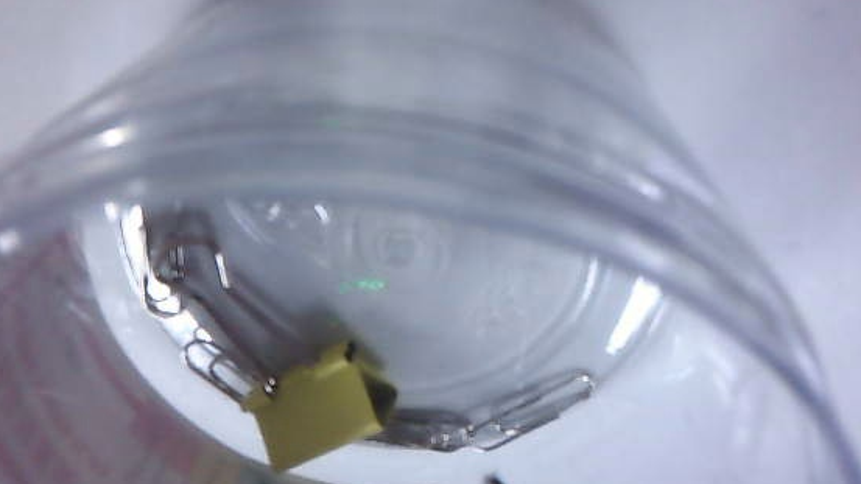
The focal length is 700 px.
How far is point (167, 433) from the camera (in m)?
0.146
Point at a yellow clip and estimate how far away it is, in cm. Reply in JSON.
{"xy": [333, 402], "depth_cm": 13.3}
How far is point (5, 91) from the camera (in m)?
0.110
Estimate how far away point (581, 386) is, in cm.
14.1
